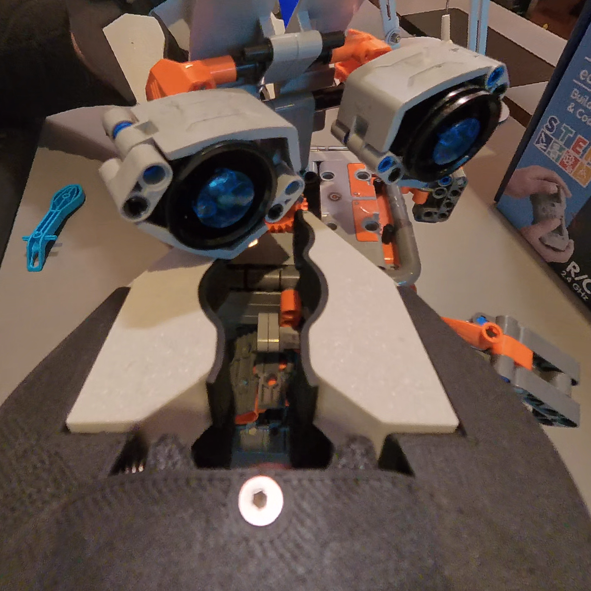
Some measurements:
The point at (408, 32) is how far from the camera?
I'd say 0.523 m.
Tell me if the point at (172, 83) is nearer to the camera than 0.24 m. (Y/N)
Y
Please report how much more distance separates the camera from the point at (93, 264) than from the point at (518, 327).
The point at (93, 264) sits 0.132 m further back.
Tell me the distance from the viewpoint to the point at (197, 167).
Around 0.079 m.
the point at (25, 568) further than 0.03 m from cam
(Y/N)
Y
